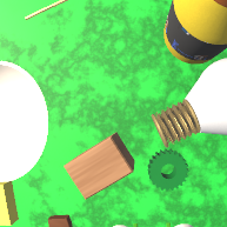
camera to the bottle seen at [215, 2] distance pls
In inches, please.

4.2 inches

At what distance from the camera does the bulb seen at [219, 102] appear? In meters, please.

0.150 meters

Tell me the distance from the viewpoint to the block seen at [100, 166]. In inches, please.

6.5 inches

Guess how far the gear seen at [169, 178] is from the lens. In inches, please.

7.4 inches

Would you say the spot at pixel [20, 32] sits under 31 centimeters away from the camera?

Yep

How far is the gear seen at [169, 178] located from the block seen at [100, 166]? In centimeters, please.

5.7 centimeters

